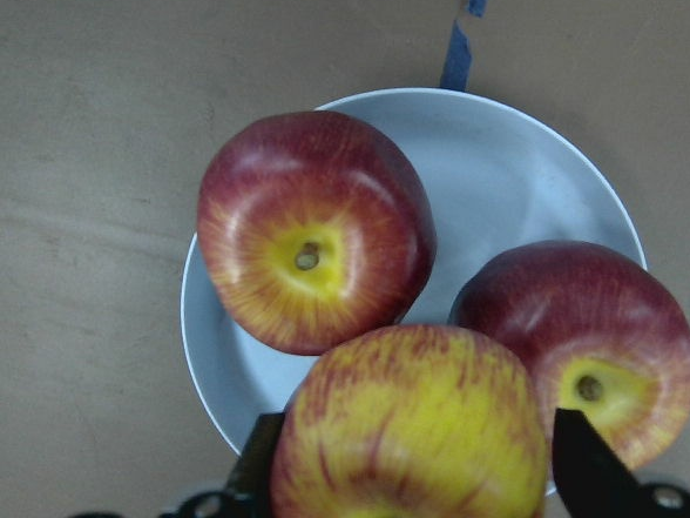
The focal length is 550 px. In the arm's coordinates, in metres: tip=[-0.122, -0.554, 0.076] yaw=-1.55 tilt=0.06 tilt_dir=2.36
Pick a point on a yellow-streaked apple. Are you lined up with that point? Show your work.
Yellow-streaked apple: pixel (413, 421)
Going straight down, the gripper lands at: (415, 344)
Error right in the image ≈ -0.001 m
Error up in the image ≈ 0.026 m (as if seen from straight overhead; perspective puts the point's pixel below the landing spot)
Image right, in the arm's axes = (cos(yaw), sin(yaw)) = (cos(-1.55), sin(-1.55)) = (0.021, -1.000)
Image up, in the arm's axes = (-sin(yaw), cos(yaw)) = (1.000, 0.021)
Move = error right × image right + error up × image up = -0.001 × (0.021, -1.000) + 0.026 × (1.000, 0.021) = (0.026, 0.002) m
New position = tip + move = (-0.122, -0.554) + (0.026, 0.002) = (-0.096, -0.552) m
Distance to move = √(0.026² + 0.002²) = 0.026 m
Lined up (within 0.02 m)? 0.026 ≥ 0.02, so no
